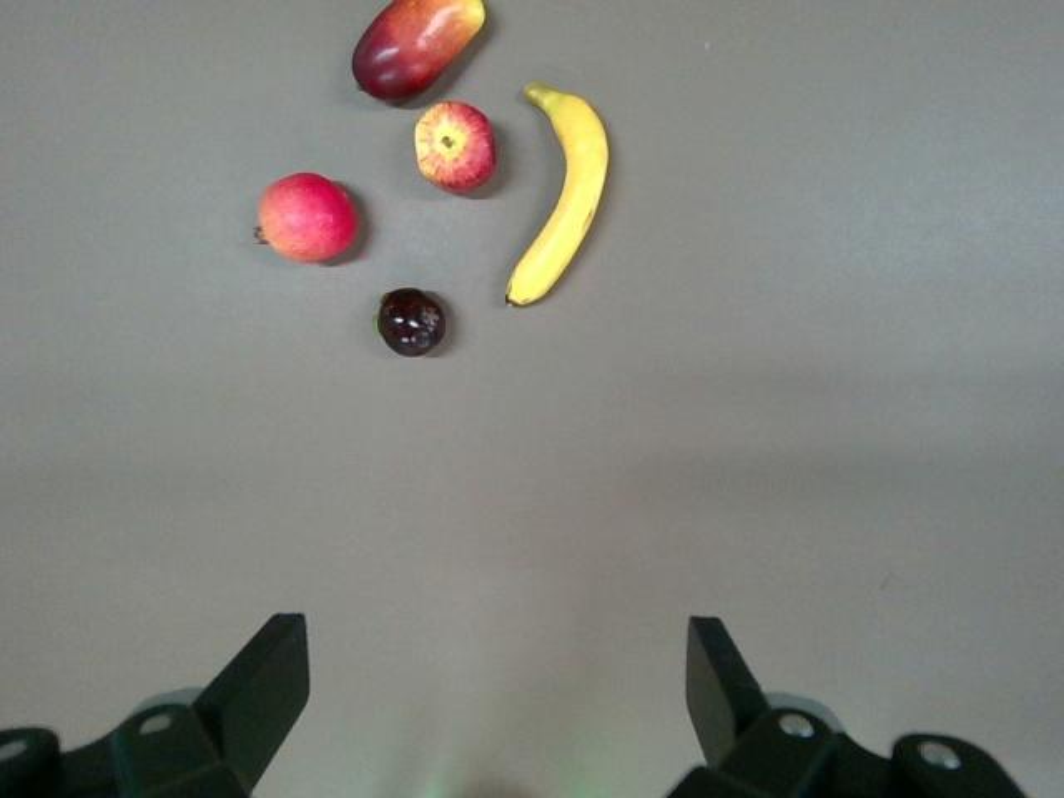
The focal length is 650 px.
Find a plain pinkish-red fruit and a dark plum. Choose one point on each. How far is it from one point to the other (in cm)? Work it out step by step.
Plain pinkish-red fruit: at (308, 223), depth: about 53.5 cm
Dark plum: at (411, 325), depth: about 56.1 cm
Gap across the image: about 11.5 cm
Depth gap = 56.1 - 53.5 = 2.6 cm
Total distance = sqrt(gap across the image^2 + depth gap^2) = sqrt(11.5^2 + 2.6^2) = 11.8 cm
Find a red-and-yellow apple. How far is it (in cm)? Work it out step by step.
Position in the image: (453, 133)
Edge pixels: (455, 102), (455, 192)
Apparent size = 192 - 102 = 90 px
True size: about 7.0 cm
Distance from the camera = focal length * true size / apparent size = 650 * 7.0 / 90 = 50.6 cm
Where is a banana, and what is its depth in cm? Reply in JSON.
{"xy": [574, 120], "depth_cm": 54.1}
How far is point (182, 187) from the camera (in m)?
0.599
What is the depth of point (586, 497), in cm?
63.3
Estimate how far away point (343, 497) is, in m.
0.647
